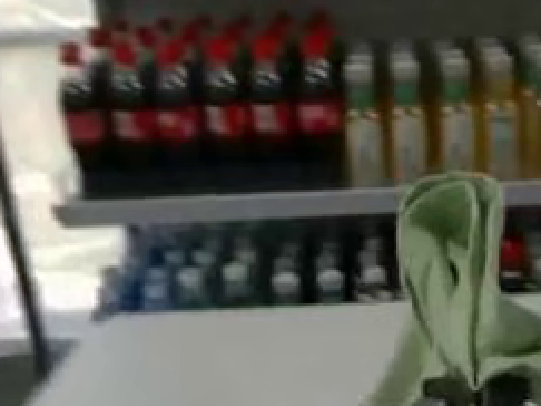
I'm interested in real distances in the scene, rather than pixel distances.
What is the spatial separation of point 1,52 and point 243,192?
0.91 meters

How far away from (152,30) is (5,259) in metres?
0.95

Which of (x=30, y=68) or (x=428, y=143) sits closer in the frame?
(x=428, y=143)

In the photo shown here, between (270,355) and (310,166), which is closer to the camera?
(270,355)

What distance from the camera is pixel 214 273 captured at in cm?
128.2

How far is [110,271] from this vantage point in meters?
1.31

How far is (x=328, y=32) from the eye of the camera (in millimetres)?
1235

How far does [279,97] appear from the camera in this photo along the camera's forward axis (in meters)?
1.13

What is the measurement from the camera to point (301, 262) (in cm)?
131.5

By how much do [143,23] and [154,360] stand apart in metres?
0.98

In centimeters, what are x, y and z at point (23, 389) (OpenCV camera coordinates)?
(-61.3, 47.6, 204.8)

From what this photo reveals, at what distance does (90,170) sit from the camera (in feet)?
4.00

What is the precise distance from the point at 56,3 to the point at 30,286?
2.608ft

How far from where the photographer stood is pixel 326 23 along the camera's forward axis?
49.53 inches

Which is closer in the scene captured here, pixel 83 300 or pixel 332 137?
pixel 332 137

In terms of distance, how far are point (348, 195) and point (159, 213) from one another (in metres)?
0.29

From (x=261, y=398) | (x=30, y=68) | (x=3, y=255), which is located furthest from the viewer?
(x=3, y=255)

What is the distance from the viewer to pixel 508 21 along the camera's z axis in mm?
1339

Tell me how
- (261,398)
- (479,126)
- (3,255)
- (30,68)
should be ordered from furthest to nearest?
(3,255) → (30,68) → (479,126) → (261,398)

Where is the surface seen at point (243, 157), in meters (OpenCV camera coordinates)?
(-0.035, -0.071, 1.176)

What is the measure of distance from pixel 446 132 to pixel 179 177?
1.383 feet

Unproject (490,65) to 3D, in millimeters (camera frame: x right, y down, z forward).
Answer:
(335, -209, 1080)

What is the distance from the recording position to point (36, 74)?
181.0cm
